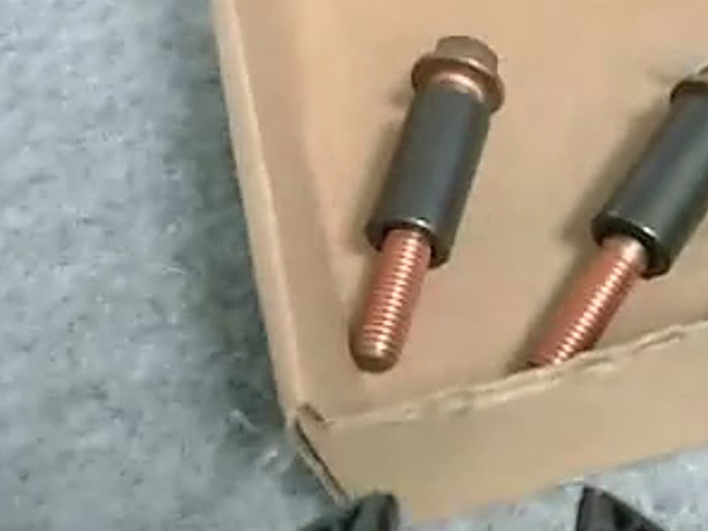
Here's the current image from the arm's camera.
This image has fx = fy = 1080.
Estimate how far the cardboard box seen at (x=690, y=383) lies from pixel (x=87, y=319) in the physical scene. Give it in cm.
Looks like 13.0 cm.

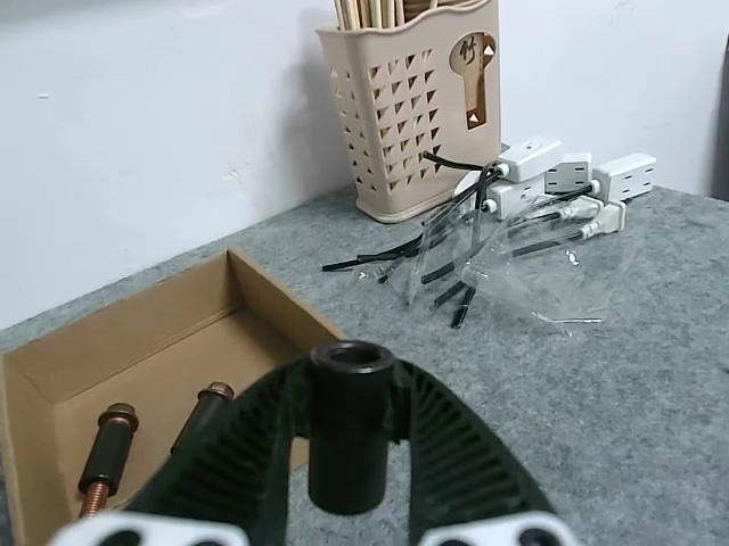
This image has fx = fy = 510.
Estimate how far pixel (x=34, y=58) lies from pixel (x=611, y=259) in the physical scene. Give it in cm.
Looks like 43.0 cm.

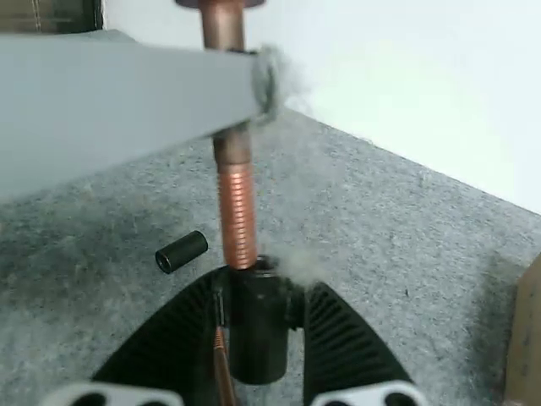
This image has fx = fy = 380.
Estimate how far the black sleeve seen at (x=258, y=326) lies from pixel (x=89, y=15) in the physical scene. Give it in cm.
Looks like 74.3 cm.

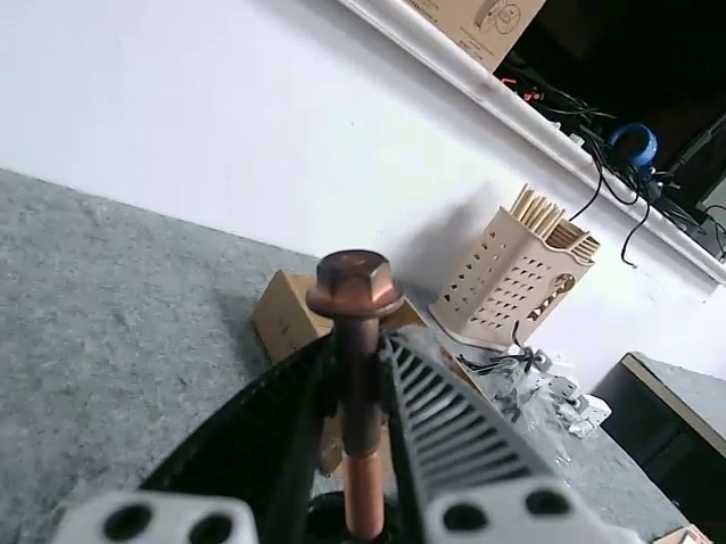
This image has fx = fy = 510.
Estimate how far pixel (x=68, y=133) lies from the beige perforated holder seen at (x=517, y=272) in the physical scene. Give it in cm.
Looks like 46.1 cm.

